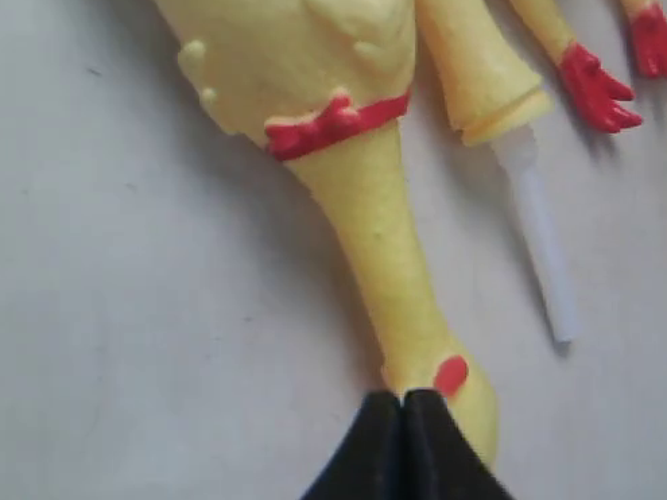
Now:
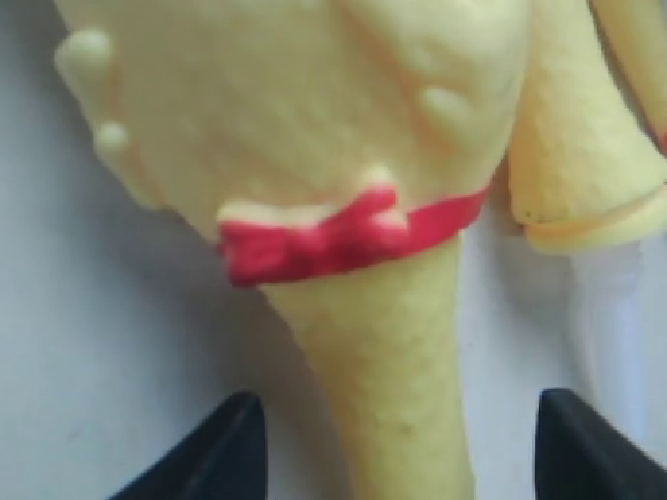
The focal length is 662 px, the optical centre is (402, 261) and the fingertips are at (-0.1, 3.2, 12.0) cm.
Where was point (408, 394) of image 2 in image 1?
[375, 215]
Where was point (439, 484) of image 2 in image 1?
[402, 267]
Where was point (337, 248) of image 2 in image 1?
[324, 130]
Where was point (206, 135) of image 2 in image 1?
[254, 84]
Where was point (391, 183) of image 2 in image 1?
[346, 94]
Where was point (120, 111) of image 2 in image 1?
[211, 80]
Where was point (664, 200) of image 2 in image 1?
[537, 97]
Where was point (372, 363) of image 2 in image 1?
[353, 198]
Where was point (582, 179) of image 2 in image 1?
[481, 92]
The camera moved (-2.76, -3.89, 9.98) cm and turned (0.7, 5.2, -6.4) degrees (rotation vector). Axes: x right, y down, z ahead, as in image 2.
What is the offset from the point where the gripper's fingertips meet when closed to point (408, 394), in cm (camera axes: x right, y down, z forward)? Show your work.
Match in image 1: (375, 215)
Lens distortion: small
With the camera's turn undone = (375, 215) rotated by (-0.7, -5.2, 6.4) degrees = (320, 217)
Shift in y = 217 - 394 = -177 px
Pixels from centre = 217 - 261 = -44 px
Depth = (focal length × move down - pixels from centre × move ahead) / shift = (662 × (-3.89) - (-44) × 9.98) / (-177) = (-2575.18 - (-439.12)) / (-177) = -2136.06 / (-177) = 12.1 cm
Right of the camera = (x - centre x) × depth / focal length = (408 - 402) × 12.1 / 662 = 0.1 cm
Down from the camera = (y - centre y) × depth / focal length = (394 - 261) × 12.1 / 662 = 2.4 cm
From the fingertips = (right, down, depth) - fingertips = (0.1, 2.4, 12.1) - (-0.1, 3.2, 12.0) = (0.2, -0.8, 0.1) cm
Between the fingers? yes
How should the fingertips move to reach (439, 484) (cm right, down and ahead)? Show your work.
Match in image 1: (402, 267)
Lens distortion: small
With the camera's turn undone = (402, 267) rotated by (-0.7, -5.2, 6.4) degrees = (341, 272)
Shift in y = 272 - 484 = -212 px
Pixels from centre = 272 - 261 = 11 px
Depth = (focal length × move down - pixels from centre × move ahead) / shift = (662 × (-3.89) - 11 × 9.98) / (-212) = (-2575.18 - 109.78) / (-212) = -2684.96 / (-212) = 12.7 cm
Right of the camera = (x - centre x) × depth / focal length = (439 - 402) × 12.7 / 662 = 0.7 cm
Down from the camera = (y - centre y) × depth / focal length = (484 - 261) × 12.7 / 662 = 4.3 cm
From the fingertips = (right, down, depth) - fingertips = (0.7, 4.3, 12.7) - (-0.1, 3.2, 12.0) = (0.8, 1.1, 0.7) cm
Between the fingers? maybe
